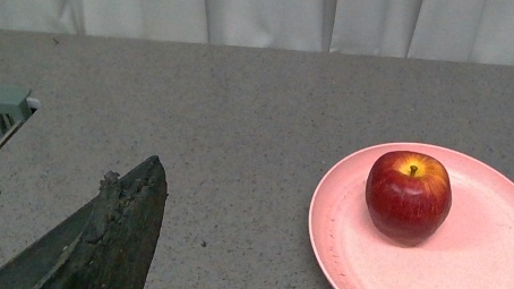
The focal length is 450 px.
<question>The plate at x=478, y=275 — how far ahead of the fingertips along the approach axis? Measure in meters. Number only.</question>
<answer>0.184</answer>
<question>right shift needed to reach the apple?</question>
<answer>Yes</answer>
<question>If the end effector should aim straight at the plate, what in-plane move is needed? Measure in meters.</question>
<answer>right: 0.141 / down: 0.274</answer>
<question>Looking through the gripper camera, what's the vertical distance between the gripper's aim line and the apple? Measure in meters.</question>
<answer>down: 0.206</answer>
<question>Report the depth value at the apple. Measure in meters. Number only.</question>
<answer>0.390</answer>
